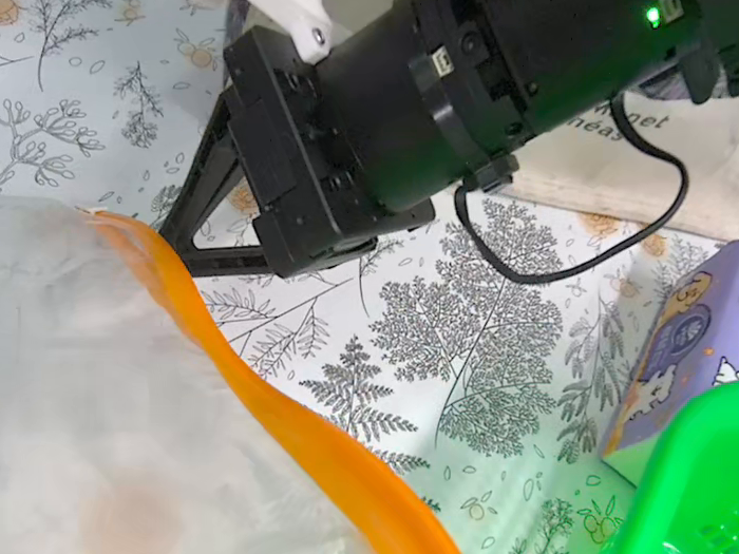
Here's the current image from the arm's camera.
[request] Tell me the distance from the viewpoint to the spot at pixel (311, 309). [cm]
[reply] 36 cm
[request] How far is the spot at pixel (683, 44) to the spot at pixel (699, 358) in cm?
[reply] 20 cm
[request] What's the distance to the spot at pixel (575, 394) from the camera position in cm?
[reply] 39 cm
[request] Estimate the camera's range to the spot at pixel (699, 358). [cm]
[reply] 36 cm
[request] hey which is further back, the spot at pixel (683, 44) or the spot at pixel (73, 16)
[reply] the spot at pixel (73, 16)
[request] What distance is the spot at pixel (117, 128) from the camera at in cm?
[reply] 38 cm
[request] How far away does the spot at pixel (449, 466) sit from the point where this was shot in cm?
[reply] 34 cm
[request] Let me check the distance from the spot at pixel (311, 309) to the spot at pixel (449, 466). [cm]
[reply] 10 cm
